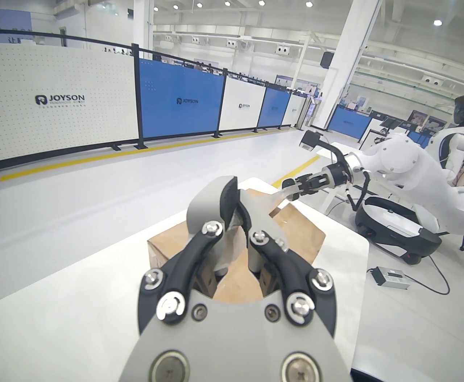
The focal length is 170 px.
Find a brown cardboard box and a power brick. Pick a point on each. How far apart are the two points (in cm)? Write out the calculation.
Brown cardboard box: at (297, 231), depth: about 38.2 cm
Power brick: at (389, 278), depth: about 126.7 cm
Difference in the image plane: about 121.1 cm
Depth difference = 126.7 - 38.2 = 88.5 cm
Distance = sqrt(difference in the image plane^2 + depth difference^2) = sqrt(121.1^2 + 88.5^2) = 150.0 cm
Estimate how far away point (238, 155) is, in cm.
276.6
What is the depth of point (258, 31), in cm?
531.8
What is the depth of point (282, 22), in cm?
502.5
